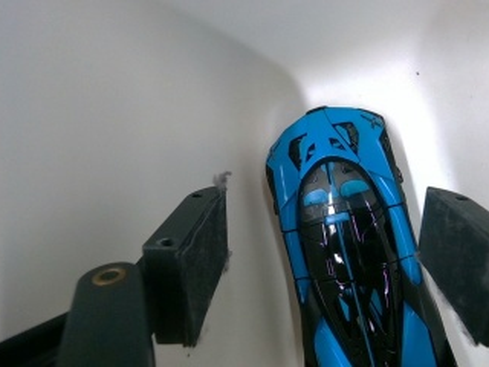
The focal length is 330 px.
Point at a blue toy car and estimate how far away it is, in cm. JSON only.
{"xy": [369, 312], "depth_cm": 15.0}
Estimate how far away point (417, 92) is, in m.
0.191
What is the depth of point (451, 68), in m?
0.188
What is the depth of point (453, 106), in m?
0.185
